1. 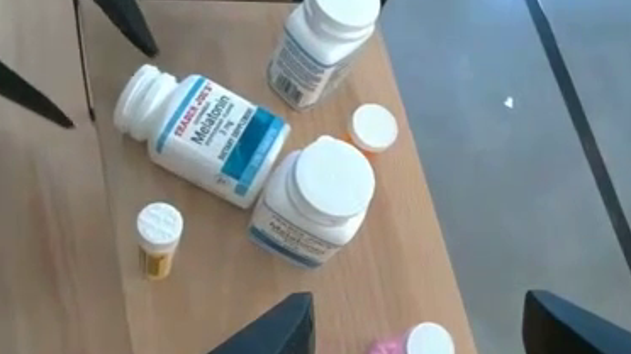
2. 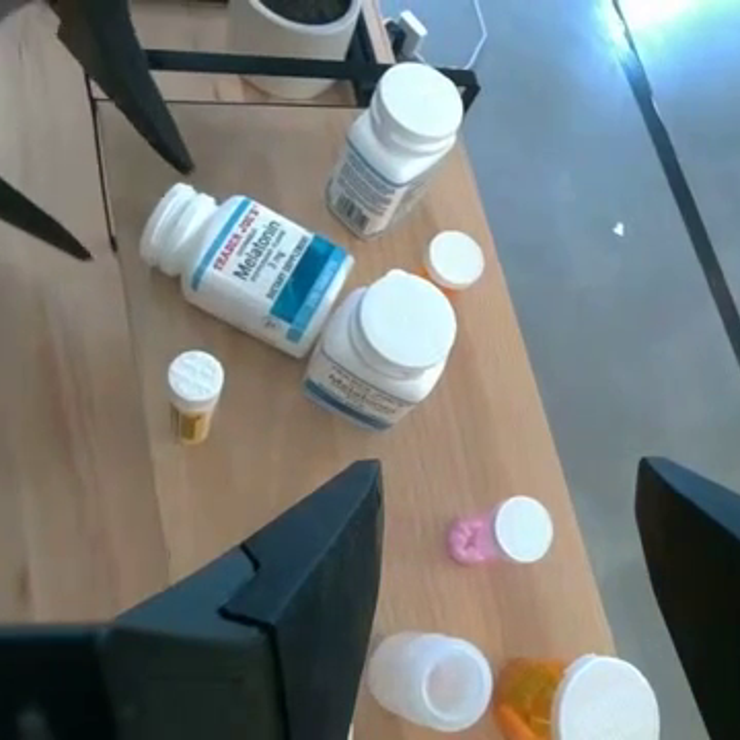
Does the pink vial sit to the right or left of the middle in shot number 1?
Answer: right
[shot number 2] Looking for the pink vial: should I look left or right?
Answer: right
